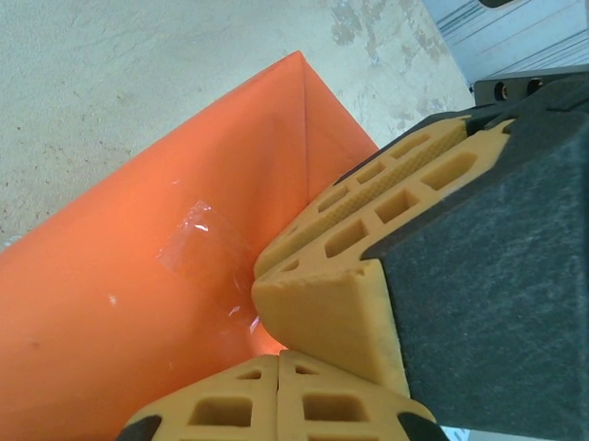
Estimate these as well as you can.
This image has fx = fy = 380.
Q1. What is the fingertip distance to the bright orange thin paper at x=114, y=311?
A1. 4.1 cm from the fingertips.

